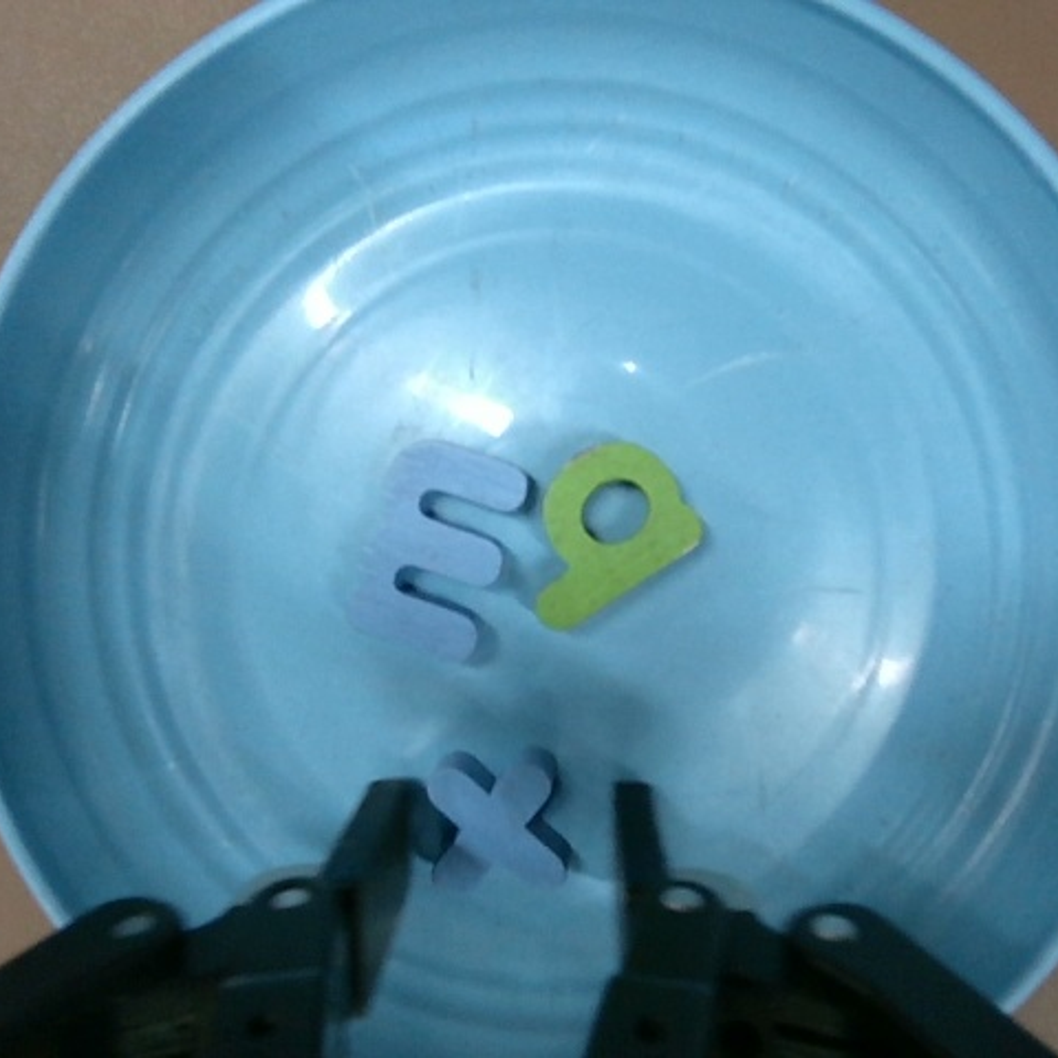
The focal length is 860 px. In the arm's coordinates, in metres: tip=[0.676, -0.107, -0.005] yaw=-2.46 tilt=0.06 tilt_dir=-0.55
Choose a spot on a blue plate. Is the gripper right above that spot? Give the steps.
Blue plate: pixel (752, 241)
Going straight down, the gripper lands at: (506, 861)
Error right in the picture: about 0.046 m
Error up in the picture: about 0.114 m
Picture right, in the arm's axes = (cos(yaw), sin(yaw)) = (cos(-2.46), sin(-2.46)) = (-0.777, -0.630)
Picture up, in the arm's axes = (-sin(yaw), cos(yaw)) = (0.630, -0.777)
Move = error right * picture right + error up * picture up = 0.046 * (-0.777, -0.630) + 0.114 * (0.630, -0.777) = (0.036, -0.118) m
New position = tip + move = (0.676, -0.107) + (0.036, -0.118) = (0.712, -0.225) m
Length of the move = sqrt(0.036^2 + (-0.118)^2) = 0.123 m
Lined up (within 0.02 m)? 0.123 >= 0.02, so no
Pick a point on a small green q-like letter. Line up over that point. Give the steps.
Small green q-like letter: pixel (605, 571)
Going straight down, the gripper lands at: (506, 861)
Error right in the picture: about 0.020 m
Error up in the picture: about 0.057 m
Picture right, in the arm's axes = (cos(yaw), sin(yaw)) = (cos(-2.46), sin(-2.46)) = (-0.777, -0.630)
Picture up, in the arm's axes = (-sin(yaw), cos(yaw)) = (0.630, -0.777)
Move = error right * picture right + error up * picture up = 0.020 * (-0.777, -0.630) + 0.057 * (0.630, -0.777) = (0.020, -0.057) m
New position = tip + move = (0.676, -0.107) + (0.020, -0.057) = (0.696, -0.164) m
Length of the move = sqrt(0.020^2 + (-0.057)^2) = 0.060 m
Lined up to begin with (within 0.02 m)? 0.060 >= 0.02, so no
